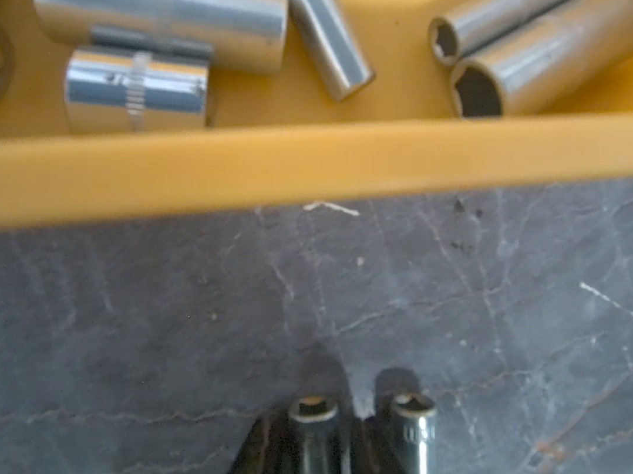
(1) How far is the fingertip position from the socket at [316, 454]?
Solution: 0.005 meters
